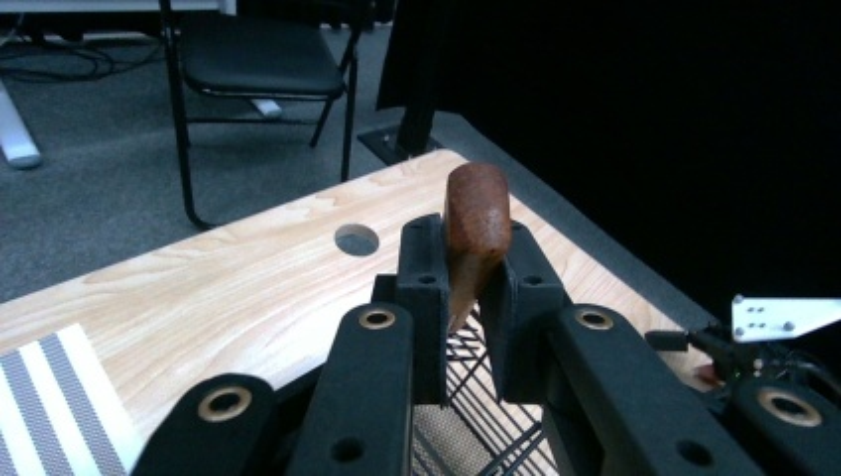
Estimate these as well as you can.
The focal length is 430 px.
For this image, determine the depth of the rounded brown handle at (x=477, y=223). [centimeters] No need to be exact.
8 cm or so.
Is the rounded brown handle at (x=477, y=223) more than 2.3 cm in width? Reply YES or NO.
NO
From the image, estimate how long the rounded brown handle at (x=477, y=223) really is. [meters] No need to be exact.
I'd say 0.03 m.
